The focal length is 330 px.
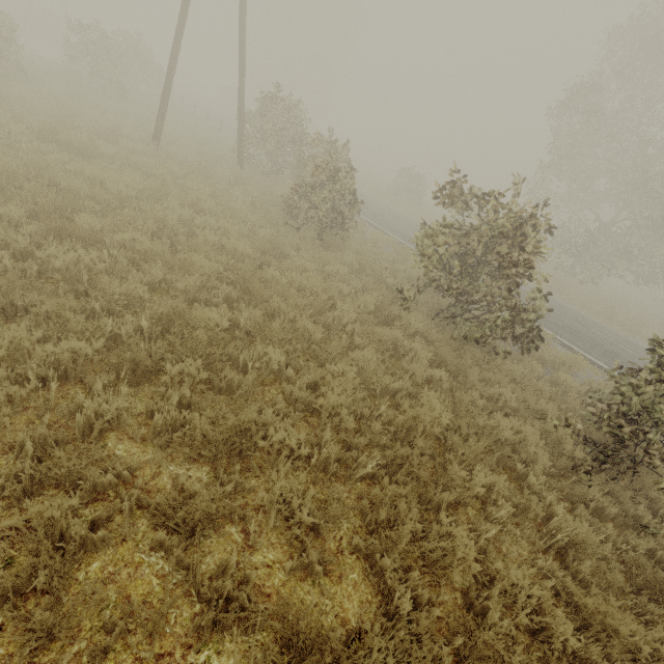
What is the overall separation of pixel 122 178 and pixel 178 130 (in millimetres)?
11574

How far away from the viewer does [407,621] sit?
8.30 feet

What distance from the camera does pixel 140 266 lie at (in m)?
6.04

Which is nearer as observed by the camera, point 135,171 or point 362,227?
point 135,171

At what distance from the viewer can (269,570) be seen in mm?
2891

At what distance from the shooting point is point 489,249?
7.09 metres

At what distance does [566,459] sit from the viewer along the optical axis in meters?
5.07

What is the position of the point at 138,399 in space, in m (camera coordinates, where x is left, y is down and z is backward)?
(2.22, 0.78, -3.82)

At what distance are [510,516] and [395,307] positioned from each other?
175 inches

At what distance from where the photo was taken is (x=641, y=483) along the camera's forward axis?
211 inches

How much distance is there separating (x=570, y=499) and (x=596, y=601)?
6.60 ft

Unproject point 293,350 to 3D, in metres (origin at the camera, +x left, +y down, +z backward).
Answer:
(0.59, 0.27, -5.02)

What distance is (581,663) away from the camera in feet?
9.93

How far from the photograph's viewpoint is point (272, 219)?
9930 millimetres

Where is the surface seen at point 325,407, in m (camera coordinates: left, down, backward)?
(0.08, 0.93, -4.09)

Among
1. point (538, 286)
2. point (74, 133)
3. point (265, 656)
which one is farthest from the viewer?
point (74, 133)

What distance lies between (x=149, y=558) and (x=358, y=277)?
7786mm

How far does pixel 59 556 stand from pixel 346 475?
8.75 feet

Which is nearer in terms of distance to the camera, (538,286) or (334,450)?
(334,450)

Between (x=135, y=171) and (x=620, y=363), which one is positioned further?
(x=620, y=363)

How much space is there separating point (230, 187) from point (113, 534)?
11.5 m

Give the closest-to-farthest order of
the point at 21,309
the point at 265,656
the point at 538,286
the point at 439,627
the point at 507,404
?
the point at 265,656, the point at 439,627, the point at 21,309, the point at 507,404, the point at 538,286

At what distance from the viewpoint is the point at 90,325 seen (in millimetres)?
3951
